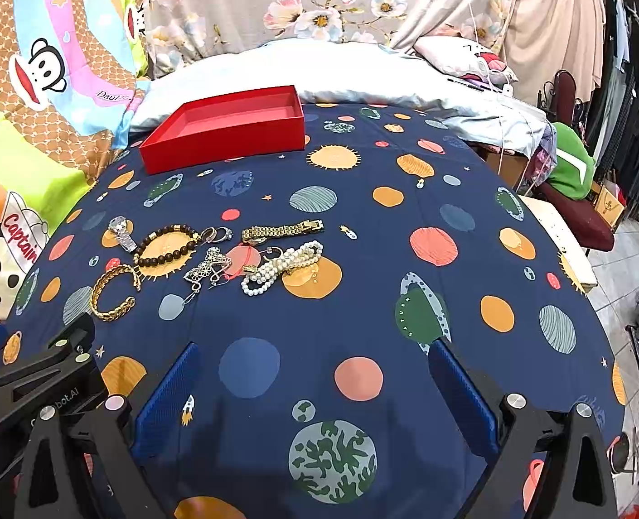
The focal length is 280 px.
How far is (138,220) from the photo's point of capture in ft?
0.92

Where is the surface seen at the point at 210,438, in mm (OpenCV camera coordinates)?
(-66, 108, 136)

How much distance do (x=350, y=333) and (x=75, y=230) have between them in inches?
14.89

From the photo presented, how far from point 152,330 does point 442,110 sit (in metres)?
0.70

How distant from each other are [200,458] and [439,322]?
18.7 centimetres

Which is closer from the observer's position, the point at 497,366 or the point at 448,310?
the point at 497,366

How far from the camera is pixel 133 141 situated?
501 mm

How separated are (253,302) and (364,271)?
9.0 centimetres

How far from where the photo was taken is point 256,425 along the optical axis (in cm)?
14.4

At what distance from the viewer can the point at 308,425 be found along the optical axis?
14.4 cm

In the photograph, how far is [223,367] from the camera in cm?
17.0

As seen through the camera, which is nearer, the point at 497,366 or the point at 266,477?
the point at 266,477

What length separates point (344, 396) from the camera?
157mm

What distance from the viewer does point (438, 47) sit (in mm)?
856

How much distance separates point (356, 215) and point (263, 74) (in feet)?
2.13

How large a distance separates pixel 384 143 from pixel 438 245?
218mm

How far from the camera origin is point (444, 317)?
19.2 centimetres

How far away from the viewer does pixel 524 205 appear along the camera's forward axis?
0.30 m

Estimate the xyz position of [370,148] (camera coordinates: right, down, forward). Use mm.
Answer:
(73, -159, 376)

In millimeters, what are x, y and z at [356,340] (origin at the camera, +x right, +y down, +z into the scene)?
(25, 54, 183)

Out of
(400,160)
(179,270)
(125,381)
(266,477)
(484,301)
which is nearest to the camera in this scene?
(266,477)

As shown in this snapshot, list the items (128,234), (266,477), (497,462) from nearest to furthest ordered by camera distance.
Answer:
(497,462) → (266,477) → (128,234)
